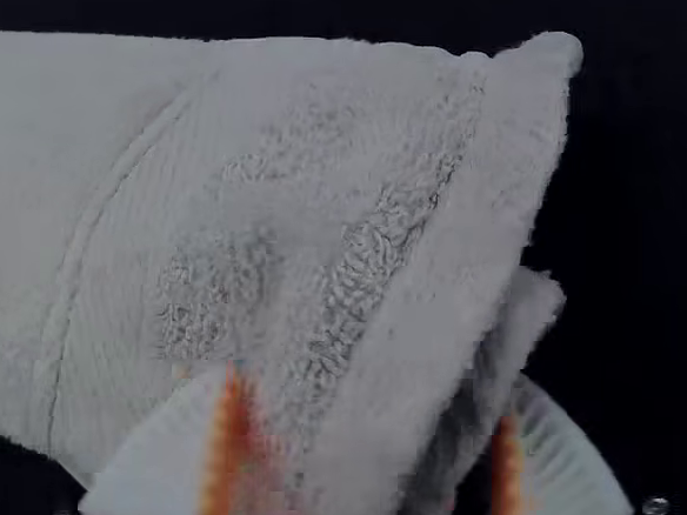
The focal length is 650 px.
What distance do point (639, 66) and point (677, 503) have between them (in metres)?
0.091

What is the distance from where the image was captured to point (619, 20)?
12.6 centimetres

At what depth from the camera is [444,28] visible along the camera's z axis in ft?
0.454

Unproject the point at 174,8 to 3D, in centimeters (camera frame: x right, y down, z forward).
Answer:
(-4.9, -7.2, 16.8)

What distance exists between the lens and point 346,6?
148mm

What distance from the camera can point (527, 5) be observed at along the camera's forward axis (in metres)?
0.134

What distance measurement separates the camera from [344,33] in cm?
14.6

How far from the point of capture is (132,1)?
6.95 inches

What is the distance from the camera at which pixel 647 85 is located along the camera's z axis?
0.120 meters

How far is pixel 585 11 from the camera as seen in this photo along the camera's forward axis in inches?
5.09

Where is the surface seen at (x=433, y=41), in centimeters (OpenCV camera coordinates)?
(2.0, -4.9, 13.8)

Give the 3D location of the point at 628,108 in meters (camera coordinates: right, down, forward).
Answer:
(0.059, -0.032, 0.120)

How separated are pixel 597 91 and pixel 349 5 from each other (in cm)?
6.3

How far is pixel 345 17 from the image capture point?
148 mm

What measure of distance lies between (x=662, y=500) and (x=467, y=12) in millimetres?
113
